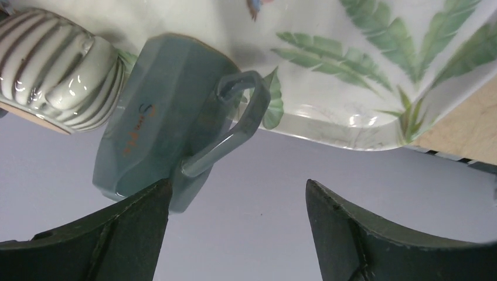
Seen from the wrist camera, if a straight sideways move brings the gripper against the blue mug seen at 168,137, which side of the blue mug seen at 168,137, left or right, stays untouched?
left
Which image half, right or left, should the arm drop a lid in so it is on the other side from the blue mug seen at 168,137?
right
